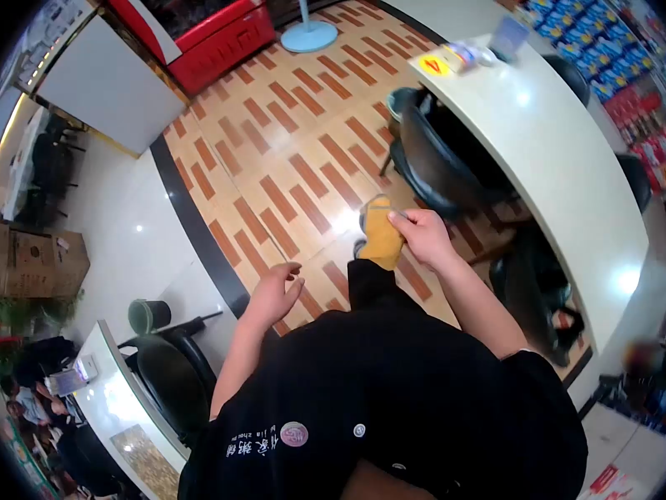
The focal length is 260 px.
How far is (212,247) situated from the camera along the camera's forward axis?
2136 millimetres

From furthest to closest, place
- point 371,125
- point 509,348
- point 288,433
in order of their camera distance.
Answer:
point 371,125 → point 509,348 → point 288,433

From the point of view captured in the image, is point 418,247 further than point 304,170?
No

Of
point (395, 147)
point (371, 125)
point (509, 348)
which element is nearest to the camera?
point (509, 348)

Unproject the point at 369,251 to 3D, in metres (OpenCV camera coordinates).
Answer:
(0.058, 0.002, 0.409)

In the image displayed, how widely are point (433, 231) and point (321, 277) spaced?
1.02 m

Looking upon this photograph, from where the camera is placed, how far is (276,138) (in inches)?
55.34

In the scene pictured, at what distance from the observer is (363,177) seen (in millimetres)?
1347

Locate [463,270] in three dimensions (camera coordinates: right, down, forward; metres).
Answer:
(0.183, 0.028, 0.326)

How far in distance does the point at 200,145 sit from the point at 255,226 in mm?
777

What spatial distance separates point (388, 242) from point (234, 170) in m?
1.36

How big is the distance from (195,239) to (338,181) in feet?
5.84

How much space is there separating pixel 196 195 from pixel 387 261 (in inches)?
57.92

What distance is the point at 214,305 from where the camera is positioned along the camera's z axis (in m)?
1.39

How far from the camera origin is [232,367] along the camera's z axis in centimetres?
36.8

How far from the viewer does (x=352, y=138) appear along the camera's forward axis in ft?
4.50

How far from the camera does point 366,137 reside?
1.36 metres

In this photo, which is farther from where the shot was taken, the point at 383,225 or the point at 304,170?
the point at 304,170

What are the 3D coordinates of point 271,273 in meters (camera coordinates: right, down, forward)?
(-0.104, 0.039, 0.424)

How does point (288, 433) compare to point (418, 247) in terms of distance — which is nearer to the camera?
point (288, 433)

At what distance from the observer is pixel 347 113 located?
138.7cm

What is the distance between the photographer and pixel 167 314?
1.42 meters

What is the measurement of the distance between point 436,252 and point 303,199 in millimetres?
1096
